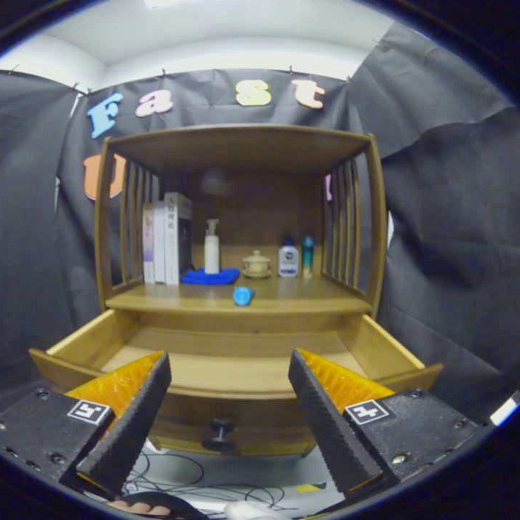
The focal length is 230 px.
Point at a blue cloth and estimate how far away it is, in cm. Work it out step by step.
Location: (193, 276)
Endpoints: (183, 276), (238, 276)
Apparent size = 238 - 183 = 55 px
Actual size ≈ 14.6 cm
Depth = focal length · actual size / apparent size = 230 · 14.6 / 55 = 61.1 cm
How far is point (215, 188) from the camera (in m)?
0.699
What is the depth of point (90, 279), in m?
1.087
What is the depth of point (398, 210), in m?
0.817
